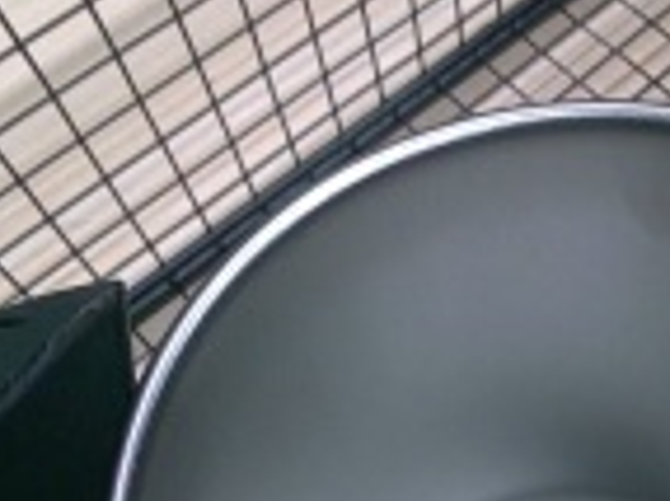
The depth of the surface at [222, 67] is 10.4 inches.
The surface at [91, 110] sits 10.4 inches from the camera.
In camera coordinates, the surface at [536, 81] has a depth of 9.7 inches.
The z-distance from the camera to the surface at [133, 189] is 9.8 inches.
The segment joining the surface at [536, 81] and the surface at [377, 138] has a length of 1.6 inches.
From the surface at [91, 110] to the surface at [124, 147] it is 0.6 inches.
